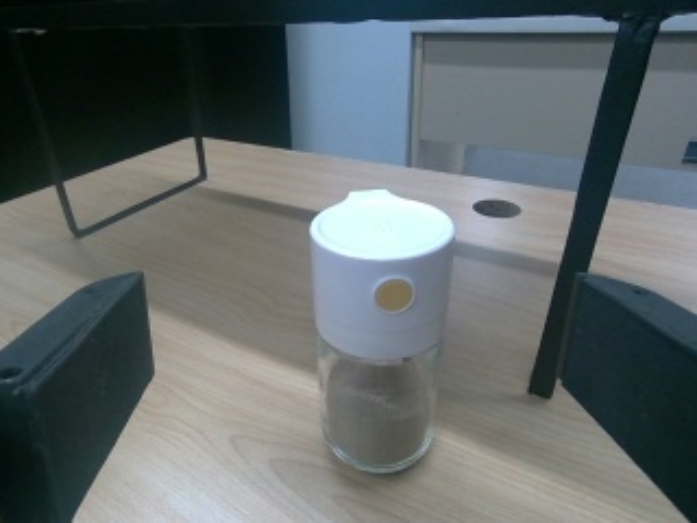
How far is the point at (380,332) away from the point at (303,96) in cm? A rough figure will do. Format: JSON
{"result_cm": 207}
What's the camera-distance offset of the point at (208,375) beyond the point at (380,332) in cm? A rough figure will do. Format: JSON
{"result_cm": 14}
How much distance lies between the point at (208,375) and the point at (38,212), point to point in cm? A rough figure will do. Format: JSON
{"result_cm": 48}
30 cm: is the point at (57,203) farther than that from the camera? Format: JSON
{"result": true}
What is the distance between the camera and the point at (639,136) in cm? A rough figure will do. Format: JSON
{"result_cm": 159}
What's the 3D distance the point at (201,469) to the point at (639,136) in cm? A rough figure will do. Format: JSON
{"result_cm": 174}
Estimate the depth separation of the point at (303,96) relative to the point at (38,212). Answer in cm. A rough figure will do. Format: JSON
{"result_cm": 148}
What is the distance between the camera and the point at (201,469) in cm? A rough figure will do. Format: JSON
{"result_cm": 30}
